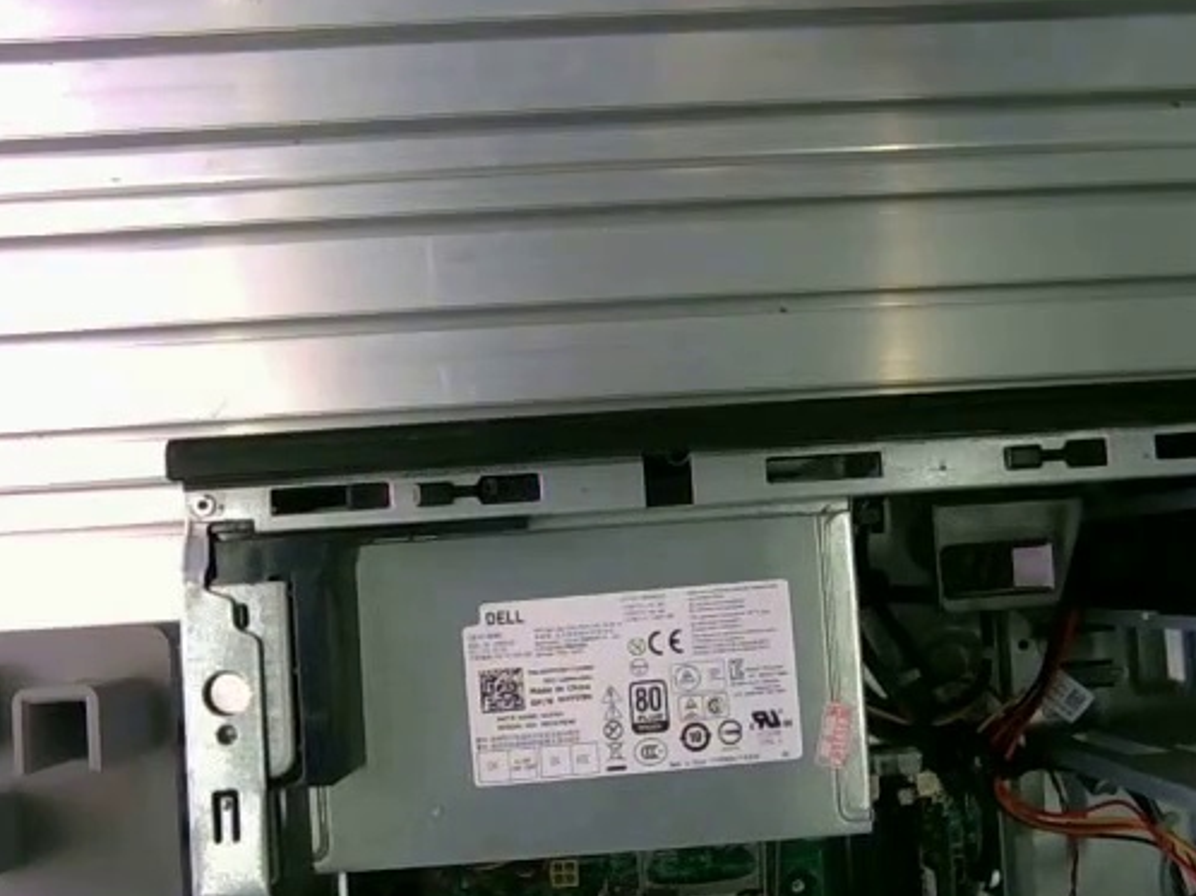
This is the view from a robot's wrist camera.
Width-wise, the grey power supply box comes in at 3.0 in.
Along its longest axis, the grey power supply box measures 4.6 in.
Along the camera's viewing axis, the grey power supply box is 8.8 in out.
